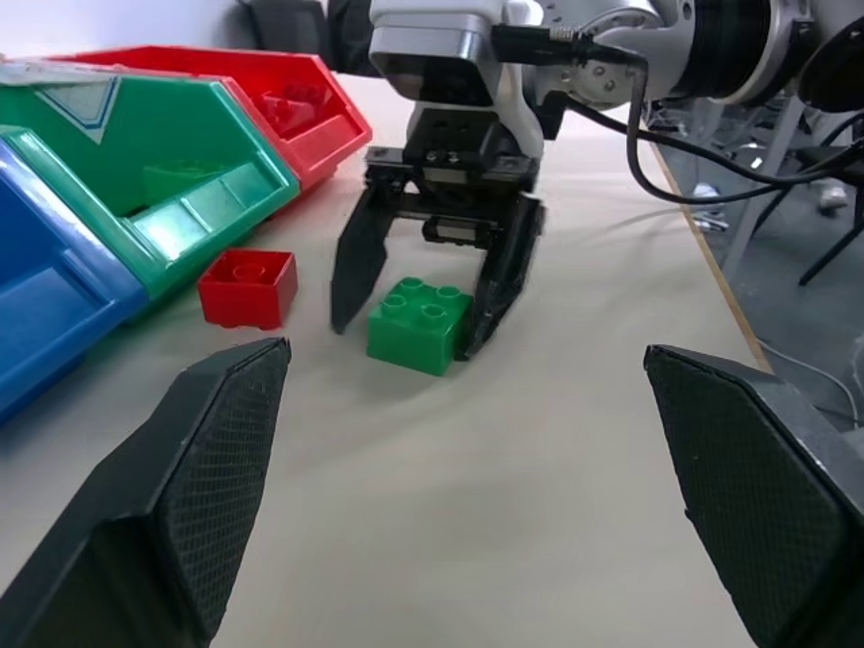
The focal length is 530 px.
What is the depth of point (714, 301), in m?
0.260
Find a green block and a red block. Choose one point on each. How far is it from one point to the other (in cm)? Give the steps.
Green block: at (415, 327), depth ≈ 19.8 cm
Red block: at (247, 289), depth ≈ 21.3 cm
Difference in the image plane ≈ 6.9 cm
Depth difference = 21.3 - 19.8 = 1.5 cm
Total distance = √(difference in the image plane² + depth difference²) = √(6.9² + 1.5²) = 7.1 cm
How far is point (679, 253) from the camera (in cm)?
30.4
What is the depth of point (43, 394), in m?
0.186
